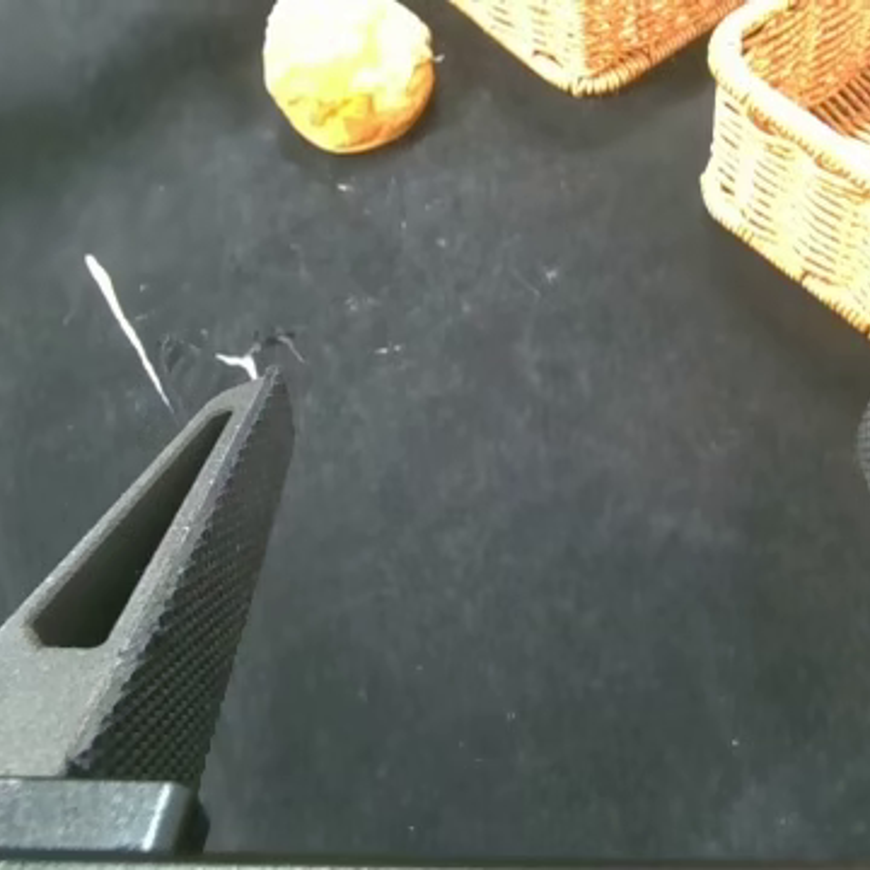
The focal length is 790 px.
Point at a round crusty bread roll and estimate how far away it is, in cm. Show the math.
Location: (346, 47)
Edge pixels: (264, 77), (433, 77)
Size in pixels = 433 - 264 = 169 px
True size ≈ 7.7 cm
Depth = focal length × true size / size in pixels = 790 × 7.7 / 169 = 36.0 cm
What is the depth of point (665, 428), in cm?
28.3
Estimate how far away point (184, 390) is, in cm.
32.8
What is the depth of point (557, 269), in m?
0.32
